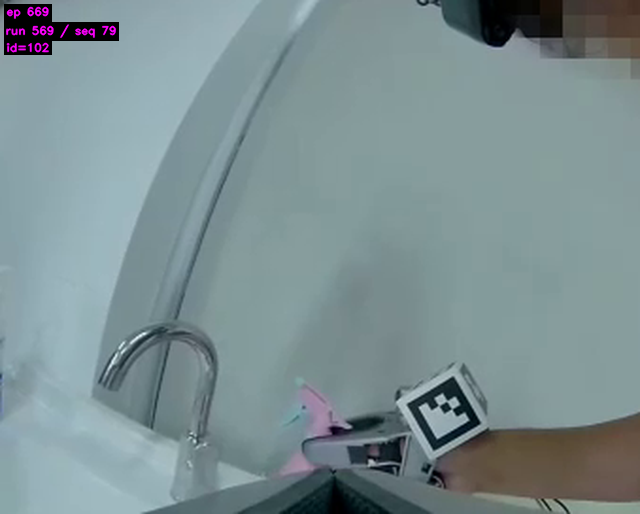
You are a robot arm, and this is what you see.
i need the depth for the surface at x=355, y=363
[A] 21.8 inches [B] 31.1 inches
[A] 21.8 inches
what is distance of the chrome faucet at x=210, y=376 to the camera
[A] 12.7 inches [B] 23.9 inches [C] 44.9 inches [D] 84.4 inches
[A] 12.7 inches
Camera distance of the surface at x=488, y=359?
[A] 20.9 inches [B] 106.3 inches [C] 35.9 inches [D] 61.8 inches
[A] 20.9 inches
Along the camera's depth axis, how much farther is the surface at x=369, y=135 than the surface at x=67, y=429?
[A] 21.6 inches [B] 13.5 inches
[B] 13.5 inches
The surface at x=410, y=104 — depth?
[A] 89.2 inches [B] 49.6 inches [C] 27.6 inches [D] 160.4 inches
[C] 27.6 inches
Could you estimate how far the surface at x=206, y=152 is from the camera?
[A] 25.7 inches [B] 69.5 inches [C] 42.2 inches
[A] 25.7 inches
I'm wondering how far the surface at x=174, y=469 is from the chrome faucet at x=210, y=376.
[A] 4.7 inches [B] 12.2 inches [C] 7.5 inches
[C] 7.5 inches
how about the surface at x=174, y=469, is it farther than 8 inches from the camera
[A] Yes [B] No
[A] Yes
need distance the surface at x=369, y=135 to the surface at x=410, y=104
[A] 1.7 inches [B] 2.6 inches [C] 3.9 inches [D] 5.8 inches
[D] 5.8 inches
